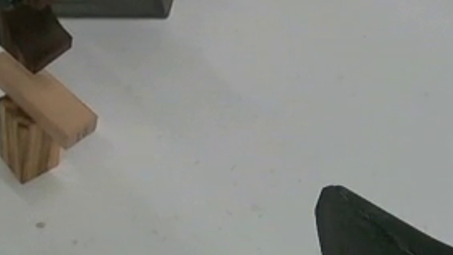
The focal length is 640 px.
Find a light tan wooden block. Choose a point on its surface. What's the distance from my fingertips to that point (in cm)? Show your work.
Where the fingertips would meet: pixel (133, 203), depth ≈ 14.9 cm
Light tan wooden block: pixel (47, 100), depth ≈ 37.2 cm
Ahead = object depth - fingertip depth = 37.2 - 14.9 = 22.3 cm
Right of the fingertips ≈ -5.8 cm
Down from the fingertips ≈ -3.1 cm
Straight-line distance = √(ahead² + right² + down²) = √(22.3² + (-5.8)² + (-3.1)²) = 23.2 cm
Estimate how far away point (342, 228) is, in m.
0.131
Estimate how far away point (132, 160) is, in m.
0.446
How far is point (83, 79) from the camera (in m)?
0.485
